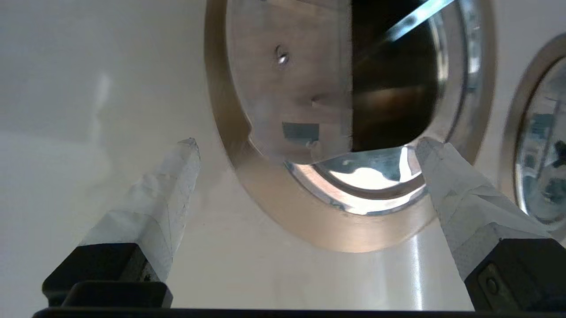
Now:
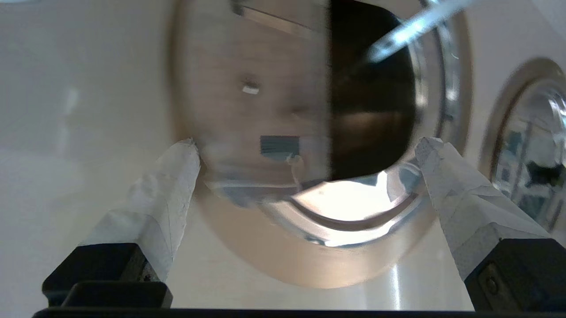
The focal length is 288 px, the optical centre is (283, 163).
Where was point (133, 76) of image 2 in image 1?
[179, 48]
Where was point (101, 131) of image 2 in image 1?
[152, 97]
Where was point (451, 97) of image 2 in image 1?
[473, 69]
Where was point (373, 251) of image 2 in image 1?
[394, 220]
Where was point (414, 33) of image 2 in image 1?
[436, 8]
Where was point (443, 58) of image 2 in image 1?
[466, 33]
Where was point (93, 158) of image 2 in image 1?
[145, 121]
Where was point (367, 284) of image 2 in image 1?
[387, 251]
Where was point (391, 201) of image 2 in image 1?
[412, 174]
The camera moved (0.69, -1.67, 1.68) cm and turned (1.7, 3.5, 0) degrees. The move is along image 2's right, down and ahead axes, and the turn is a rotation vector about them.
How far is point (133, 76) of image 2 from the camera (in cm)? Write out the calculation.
Match in image 1: (179, 48)
Lens distortion: small
With the camera's turn undone = (179, 48) rotated by (-1.7, -3.5, 0) degrees = (160, 55)
Parallax in x = 160 - 133 = 27 px
Pixels from centre = 160 - 283 = -123 px
Depth = (focal length × move right - pixels from centre × move ahead) / parallax = (288 × 0.69 - (-123) × 1.68) / 27 = (198.72 - (-206.64)) / 27 = 405.36 / 27 = 15.0 cm
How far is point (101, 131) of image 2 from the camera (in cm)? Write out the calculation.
Match in image 1: (152, 97)
Lens distortion: small
With the camera's turn undone = (152, 97) rotated by (-1.7, -3.5, 0) degrees = (131, 104)
Parallax in x = 131 - 101 = 30 px
Pixels from centre = 131 - 283 = -152 px
Depth = (focal length × move right - pixels from centre × move ahead) / parallax = (288 × 0.69 - (-152) × 1.68) / 30 = (198.72 - (-255.36)) / 30 = 454.08 / 30 = 15.1 cm
